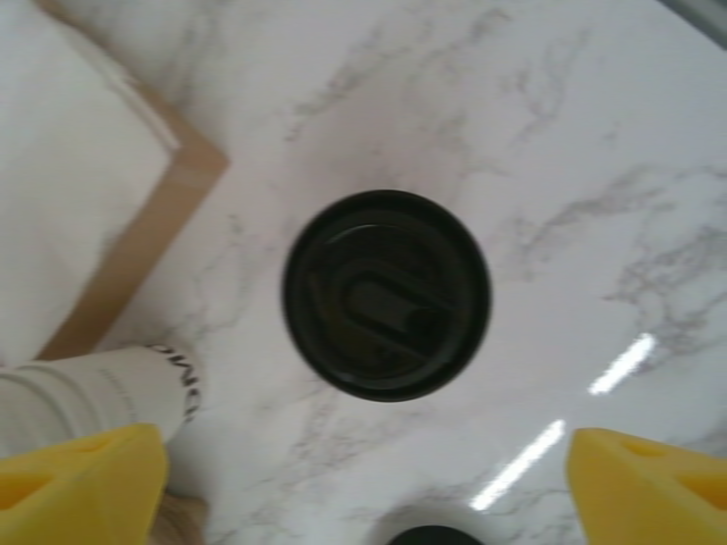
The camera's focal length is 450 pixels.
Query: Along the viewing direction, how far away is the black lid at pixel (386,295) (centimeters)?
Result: 17.3cm
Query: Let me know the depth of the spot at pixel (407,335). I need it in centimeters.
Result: 17.3cm
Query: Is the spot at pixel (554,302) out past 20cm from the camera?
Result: yes
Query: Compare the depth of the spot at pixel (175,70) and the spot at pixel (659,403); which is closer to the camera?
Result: the spot at pixel (659,403)
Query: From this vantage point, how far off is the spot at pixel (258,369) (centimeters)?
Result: 32.1cm
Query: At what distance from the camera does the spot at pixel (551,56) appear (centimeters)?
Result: 26.8cm
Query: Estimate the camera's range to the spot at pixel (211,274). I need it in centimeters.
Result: 32.3cm
